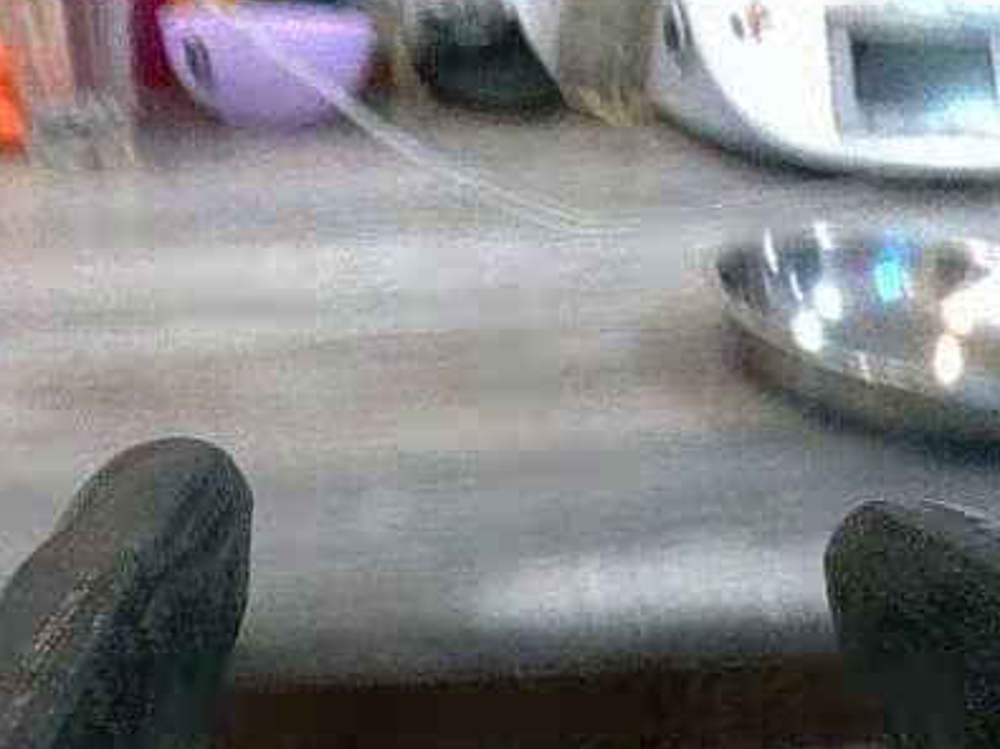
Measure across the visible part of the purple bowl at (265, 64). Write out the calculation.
Actual size ≈ 12.4 cm
Endpoints: (170, 64), (365, 64)
Apparent size = 365 - 170 = 195 px
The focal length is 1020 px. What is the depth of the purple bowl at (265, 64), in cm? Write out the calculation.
Depth = focal length · actual size / apparent size = 1020 · 12.4 / 195 = 64.9 cm
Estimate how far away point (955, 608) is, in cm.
8.1
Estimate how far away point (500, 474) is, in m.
0.297
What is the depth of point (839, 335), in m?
0.387
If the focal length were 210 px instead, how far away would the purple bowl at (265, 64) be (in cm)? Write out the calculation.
Depth = focal length · actual size / apparent size = 210 · 12.4 / 195 = 13.4 cm
